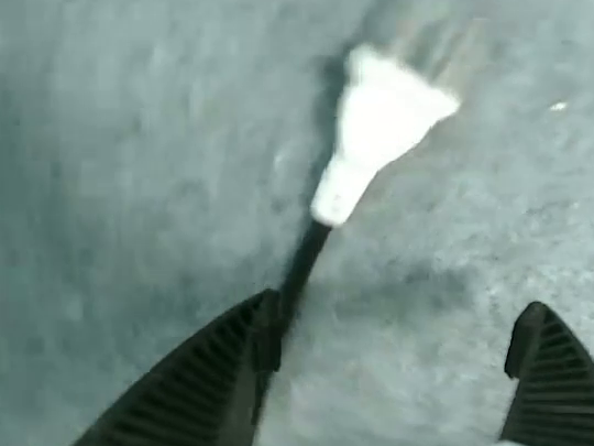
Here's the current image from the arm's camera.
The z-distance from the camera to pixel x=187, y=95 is 4.4 in.
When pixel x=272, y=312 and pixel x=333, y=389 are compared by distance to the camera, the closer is pixel x=272, y=312.
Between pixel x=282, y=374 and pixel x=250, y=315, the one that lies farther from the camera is pixel x=282, y=374.
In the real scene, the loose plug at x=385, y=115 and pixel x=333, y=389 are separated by 3.2 in, point to point.
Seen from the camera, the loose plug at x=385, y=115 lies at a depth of 4.4 in.
